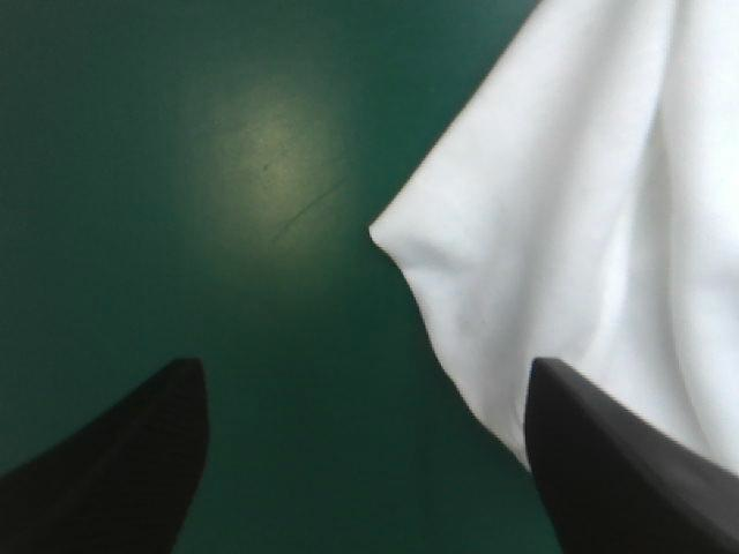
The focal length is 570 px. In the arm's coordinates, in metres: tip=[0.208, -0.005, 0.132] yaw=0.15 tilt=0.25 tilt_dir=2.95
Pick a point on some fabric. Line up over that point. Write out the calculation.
Fabric: pixel (562, 227)
Spot straight below the gripper: (414, 299)
Error right in the image ≈ 0.042 m
Error up in the image ≈ 0.024 m
Image right, in the arm's axes = (cos(yaw), sin(yaw)) = (cos(0.15), sin(0.15)) = (0.989, 0.149)
Image up, in the arm's axes = (-sin(yaw), cos(yaw)) = (-0.149, 0.989)
Move = error right * image right + error up * image up = 0.042 * (0.989, 0.149) + 0.024 * (-0.149, 0.989) = (0.038, 0.030) m
Goal = tip + move = (0.208, -0.005) + (0.038, 0.030) = (0.246, 0.025) m
Length of the move = sqrt(0.038^2 + 0.030^2) = 0.048 m
Lined up already (within 0.02 m)? 0.048 >= 0.02, so no
